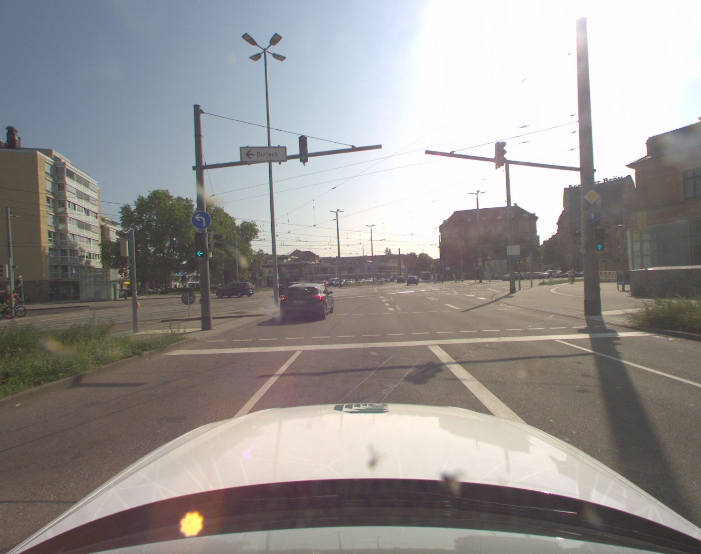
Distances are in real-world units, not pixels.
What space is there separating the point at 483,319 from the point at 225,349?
8.66m

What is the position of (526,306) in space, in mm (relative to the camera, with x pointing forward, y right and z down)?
(16510, 8930, 1461)

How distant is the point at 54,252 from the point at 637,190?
3128 inches

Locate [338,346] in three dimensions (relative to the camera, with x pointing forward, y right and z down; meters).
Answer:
(7.63, -0.26, 1.59)

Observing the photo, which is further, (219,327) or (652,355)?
(219,327)

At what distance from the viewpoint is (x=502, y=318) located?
12.2 meters

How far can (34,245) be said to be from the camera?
167 feet

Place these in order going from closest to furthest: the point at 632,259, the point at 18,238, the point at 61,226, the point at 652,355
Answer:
the point at 652,355 → the point at 632,259 → the point at 18,238 → the point at 61,226

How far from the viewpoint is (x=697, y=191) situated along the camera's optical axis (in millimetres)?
30439

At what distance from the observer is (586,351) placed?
258 inches

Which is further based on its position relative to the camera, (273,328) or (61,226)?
(61,226)

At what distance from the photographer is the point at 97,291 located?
142ft

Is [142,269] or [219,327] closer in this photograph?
[219,327]

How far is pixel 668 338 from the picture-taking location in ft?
25.1

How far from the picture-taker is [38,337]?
689 cm

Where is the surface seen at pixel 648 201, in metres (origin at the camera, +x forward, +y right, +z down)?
(29.52, 27.06, -6.74)

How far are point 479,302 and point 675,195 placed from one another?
76.9 feet

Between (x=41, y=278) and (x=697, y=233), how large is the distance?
75.8m

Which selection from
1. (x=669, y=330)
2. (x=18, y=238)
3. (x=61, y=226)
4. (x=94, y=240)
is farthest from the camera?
(x=94, y=240)

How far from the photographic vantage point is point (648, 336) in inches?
316

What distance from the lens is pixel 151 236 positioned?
215 ft

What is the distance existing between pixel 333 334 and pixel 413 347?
2.87 meters

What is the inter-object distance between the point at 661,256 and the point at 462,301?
1443 cm
